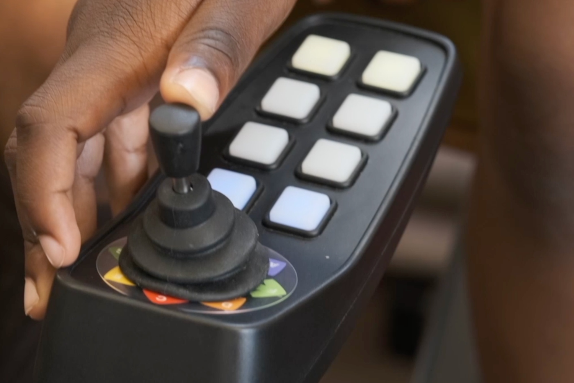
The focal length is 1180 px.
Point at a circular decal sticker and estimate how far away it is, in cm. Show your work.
Position in the image: (245, 303)
Edge pixels: (97, 272), (292, 291)
Apparent span = sqrt((292 - 97)^2 + (291 - 272)^2) = 196 px
True span ≈ 6.5 cm
Depth = focal length * true span / apparent span = 1180 * 6.5 / 196 = 39.1 cm
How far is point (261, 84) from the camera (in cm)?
47.6
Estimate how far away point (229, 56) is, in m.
0.419
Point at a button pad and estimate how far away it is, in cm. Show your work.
Position in the image: (300, 211)
Edge pixels: (268, 213), (334, 209)
Apparent span = sqrt((334 - 268)^2 + (213 - 209)^2) = 66 px
True span ≈ 2.3 cm
Depth = focal length * true span / apparent span = 1180 * 2.3 / 66 = 41.1 cm
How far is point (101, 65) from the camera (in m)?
0.425
